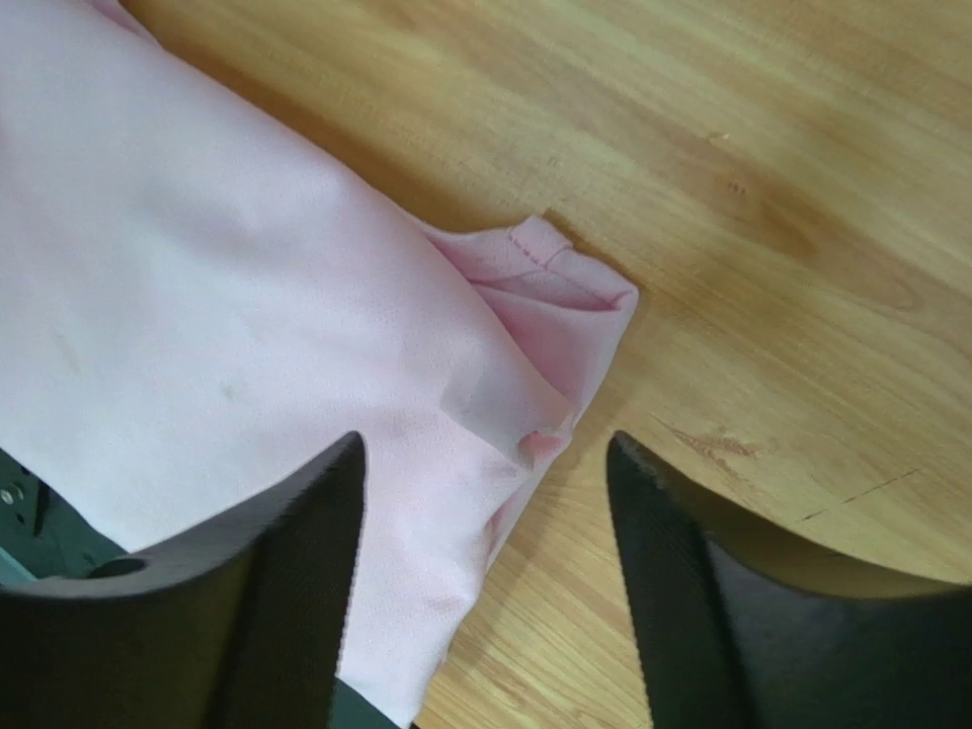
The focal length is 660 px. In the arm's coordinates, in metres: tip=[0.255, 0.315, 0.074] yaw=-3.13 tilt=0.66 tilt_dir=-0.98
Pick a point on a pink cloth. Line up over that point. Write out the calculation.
Pink cloth: pixel (229, 315)
Spot straight below the gripper: (533, 394)
Gap right in the image ≈ -0.105 m
Gap up in the image ≈ 0.011 m
Image right, in the arm's axes = (cos(yaw), sin(yaw)) = (cos(-3.13), sin(-3.13)) = (-1.000, -0.012)
Image up, in the arm's axes = (-sin(yaw), cos(yaw)) = (0.012, -1.000)
Move = gap right * image right + gap up * image up = -0.105 * (-1.000, -0.012) + 0.011 * (0.012, -1.000) = (0.105, -0.010) m
New position = tip + move = (0.255, 0.315) + (0.105, -0.010) = (0.360, 0.305) m
Distance to move = sqrt(0.105^2 + (-0.010)^2) = 0.105 m
Lined up to begin with (within 0.02 m)? 0.105 >= 0.02, so no
